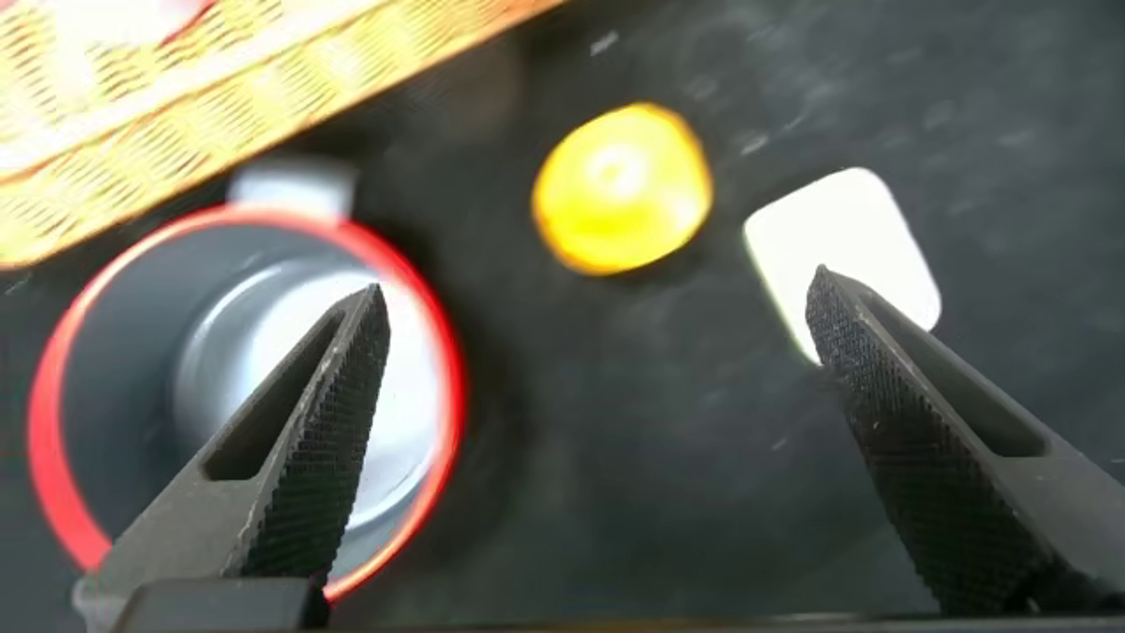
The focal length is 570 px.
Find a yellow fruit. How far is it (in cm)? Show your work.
Position in the image: (623, 194)
Edges: (588, 124), (656, 259)
Span in the image = sqrt((656 - 588)^2 + (259 - 124)^2) = 151 px
Actual span: about 6.5 cm
Distance = focal length * actual span / span in the image = 570 * 6.5 / 151 = 24.5 cm
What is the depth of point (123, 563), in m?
0.06
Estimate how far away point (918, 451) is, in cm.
8.5
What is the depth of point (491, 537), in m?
0.27
